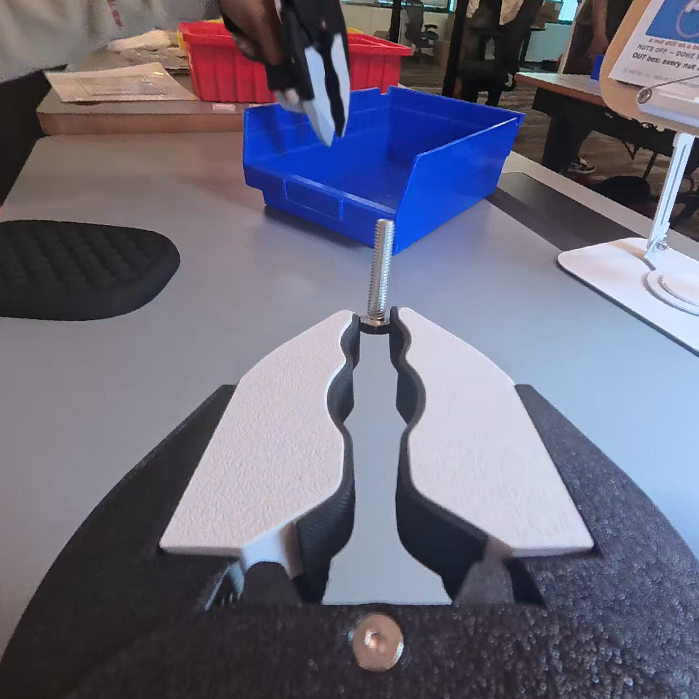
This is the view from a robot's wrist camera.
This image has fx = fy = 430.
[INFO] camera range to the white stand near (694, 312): 36.7 cm
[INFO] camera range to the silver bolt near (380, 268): 12.5 cm
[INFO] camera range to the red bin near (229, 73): 76.7 cm
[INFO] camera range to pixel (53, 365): 29.7 cm
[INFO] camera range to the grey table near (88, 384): 28.4 cm
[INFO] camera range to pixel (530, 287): 39.9 cm
